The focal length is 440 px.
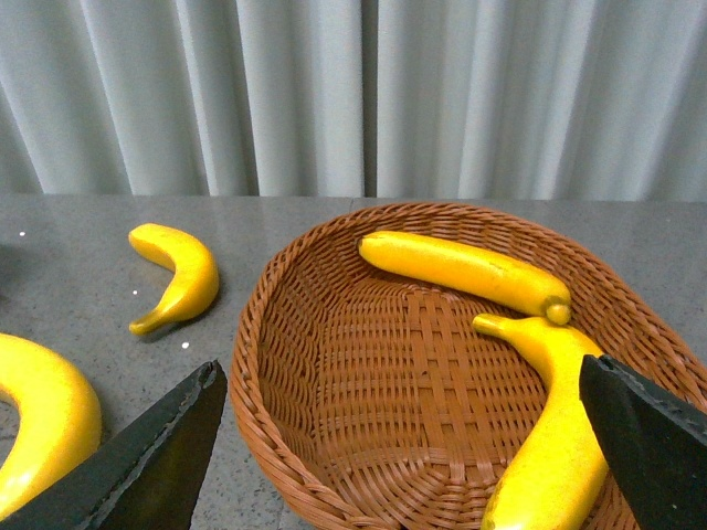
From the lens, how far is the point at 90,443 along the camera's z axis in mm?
244

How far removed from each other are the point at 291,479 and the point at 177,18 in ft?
2.05

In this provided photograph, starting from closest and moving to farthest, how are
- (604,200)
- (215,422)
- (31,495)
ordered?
(215,422) → (31,495) → (604,200)

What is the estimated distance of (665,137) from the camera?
0.57 m

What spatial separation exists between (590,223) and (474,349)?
0.33 meters

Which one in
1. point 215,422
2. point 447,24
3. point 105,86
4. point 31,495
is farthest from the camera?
point 105,86

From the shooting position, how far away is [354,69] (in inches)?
22.29

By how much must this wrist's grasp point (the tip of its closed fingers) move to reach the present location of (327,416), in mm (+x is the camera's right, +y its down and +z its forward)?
(-25, 70, 176)

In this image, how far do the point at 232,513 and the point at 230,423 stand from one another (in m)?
0.06

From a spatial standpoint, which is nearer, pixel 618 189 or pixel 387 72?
pixel 387 72

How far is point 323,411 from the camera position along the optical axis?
0.28m

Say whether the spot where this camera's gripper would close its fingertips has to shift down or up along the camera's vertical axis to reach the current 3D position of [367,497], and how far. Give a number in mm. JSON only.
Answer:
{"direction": "down", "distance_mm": 98}

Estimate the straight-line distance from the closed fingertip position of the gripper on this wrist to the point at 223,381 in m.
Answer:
0.04

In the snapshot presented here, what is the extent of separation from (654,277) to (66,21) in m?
0.79

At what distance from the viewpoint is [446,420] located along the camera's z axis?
0.28 meters

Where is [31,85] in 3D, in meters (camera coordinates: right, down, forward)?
(-0.451, -0.259, 0.609)

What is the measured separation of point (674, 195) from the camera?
2.066ft

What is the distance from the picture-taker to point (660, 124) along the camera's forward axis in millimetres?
562

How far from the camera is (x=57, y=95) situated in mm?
626

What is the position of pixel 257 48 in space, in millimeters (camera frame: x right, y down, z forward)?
(-124, -287, 563)

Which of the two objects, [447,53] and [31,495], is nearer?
[31,495]

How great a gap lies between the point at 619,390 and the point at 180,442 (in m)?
0.08

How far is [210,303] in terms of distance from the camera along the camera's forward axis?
401mm

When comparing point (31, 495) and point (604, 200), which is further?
point (604, 200)

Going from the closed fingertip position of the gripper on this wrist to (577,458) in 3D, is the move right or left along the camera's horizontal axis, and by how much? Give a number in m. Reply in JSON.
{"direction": "right", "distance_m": 0.099}

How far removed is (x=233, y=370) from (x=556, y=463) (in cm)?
16.8

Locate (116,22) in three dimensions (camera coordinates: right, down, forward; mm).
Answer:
(-306, -320, 561)
